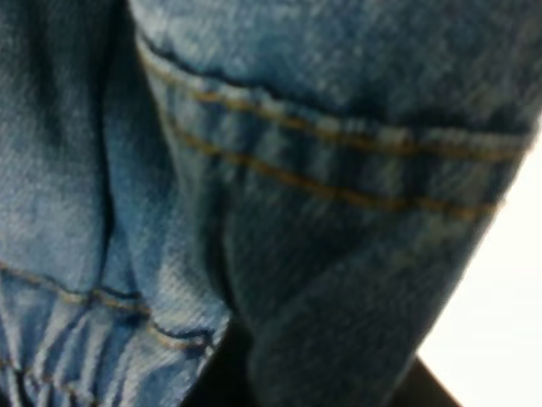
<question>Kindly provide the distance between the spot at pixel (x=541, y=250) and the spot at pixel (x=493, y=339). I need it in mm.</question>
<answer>25 mm</answer>
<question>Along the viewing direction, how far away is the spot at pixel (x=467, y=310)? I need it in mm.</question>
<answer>176 mm</answer>
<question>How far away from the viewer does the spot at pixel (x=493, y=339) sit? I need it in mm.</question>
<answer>179 mm</answer>
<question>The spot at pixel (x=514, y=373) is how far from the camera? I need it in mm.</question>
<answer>182 mm</answer>
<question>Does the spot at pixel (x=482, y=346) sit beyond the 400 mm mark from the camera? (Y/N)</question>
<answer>N</answer>
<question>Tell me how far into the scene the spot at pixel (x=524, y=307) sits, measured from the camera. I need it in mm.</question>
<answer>174 mm</answer>
